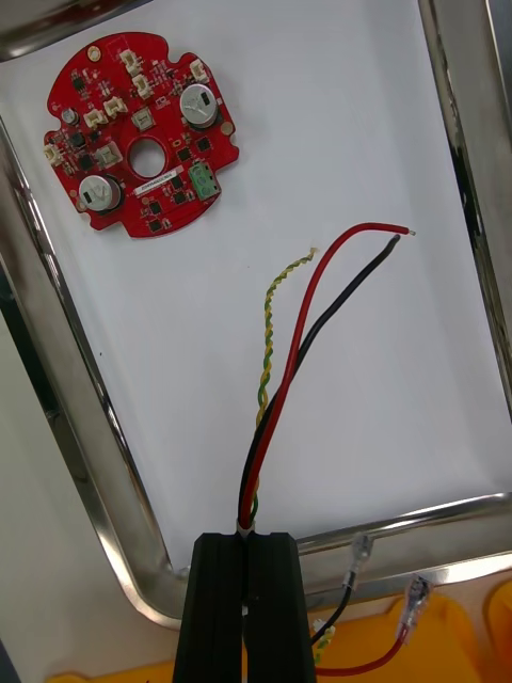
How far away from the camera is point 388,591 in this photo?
0.722 ft

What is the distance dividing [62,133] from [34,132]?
0.081 feet

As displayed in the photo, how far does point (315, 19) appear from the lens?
7.75 inches

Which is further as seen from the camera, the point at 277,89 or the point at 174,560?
the point at 174,560

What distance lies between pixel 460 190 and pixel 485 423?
0.405 ft

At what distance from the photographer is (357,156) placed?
207 millimetres

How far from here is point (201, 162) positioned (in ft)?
0.681

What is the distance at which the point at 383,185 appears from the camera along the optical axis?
0.684 ft

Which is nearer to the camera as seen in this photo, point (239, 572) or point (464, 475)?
point (239, 572)

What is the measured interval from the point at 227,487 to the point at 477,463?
141 mm

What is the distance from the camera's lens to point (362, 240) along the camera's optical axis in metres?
0.214

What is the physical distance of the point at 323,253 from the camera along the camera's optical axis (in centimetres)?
21.7

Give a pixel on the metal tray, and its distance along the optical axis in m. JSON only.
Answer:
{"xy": [64, 427], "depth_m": 0.217}

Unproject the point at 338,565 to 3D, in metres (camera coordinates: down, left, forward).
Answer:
(0.127, -0.052, 0.237)

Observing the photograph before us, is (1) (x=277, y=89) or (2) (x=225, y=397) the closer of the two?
(1) (x=277, y=89)

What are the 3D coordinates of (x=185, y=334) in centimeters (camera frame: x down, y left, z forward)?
(-0.4, 3.4, 23.2)

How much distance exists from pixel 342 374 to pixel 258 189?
0.107 metres

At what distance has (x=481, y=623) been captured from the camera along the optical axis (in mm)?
252
